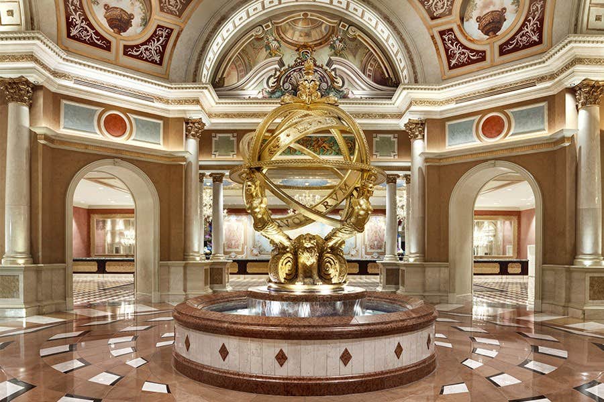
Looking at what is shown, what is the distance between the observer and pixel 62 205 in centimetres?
981

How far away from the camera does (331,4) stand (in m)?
12.5

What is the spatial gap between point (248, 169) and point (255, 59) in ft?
27.6

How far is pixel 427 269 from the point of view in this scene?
11523 millimetres

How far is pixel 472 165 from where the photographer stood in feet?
36.8

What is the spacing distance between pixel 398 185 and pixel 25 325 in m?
16.1

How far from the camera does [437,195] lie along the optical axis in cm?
1170

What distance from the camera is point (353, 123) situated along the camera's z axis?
5883mm

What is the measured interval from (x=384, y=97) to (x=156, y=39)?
6494 mm

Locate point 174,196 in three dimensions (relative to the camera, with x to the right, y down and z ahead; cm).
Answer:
(-335, -11, 1169)

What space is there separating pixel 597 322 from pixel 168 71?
1127 cm

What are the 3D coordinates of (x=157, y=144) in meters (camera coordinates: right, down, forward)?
(-3.78, -1.48, 11.60)

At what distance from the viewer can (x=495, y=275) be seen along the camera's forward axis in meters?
22.0

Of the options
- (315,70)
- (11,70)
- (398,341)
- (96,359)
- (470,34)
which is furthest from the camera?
(315,70)

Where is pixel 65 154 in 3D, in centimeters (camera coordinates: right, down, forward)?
(-527, -104, 988)

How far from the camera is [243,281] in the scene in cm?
1925

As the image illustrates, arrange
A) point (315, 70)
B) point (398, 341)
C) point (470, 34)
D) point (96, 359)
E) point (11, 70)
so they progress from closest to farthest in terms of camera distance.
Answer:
point (398, 341) → point (96, 359) → point (11, 70) → point (470, 34) → point (315, 70)

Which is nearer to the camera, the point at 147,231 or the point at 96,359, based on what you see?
the point at 96,359

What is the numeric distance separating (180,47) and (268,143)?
726cm

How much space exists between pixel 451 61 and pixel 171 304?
9398mm

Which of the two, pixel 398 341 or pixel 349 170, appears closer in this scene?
pixel 398 341

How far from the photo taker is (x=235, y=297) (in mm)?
6902

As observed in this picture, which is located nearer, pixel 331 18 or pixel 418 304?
pixel 418 304
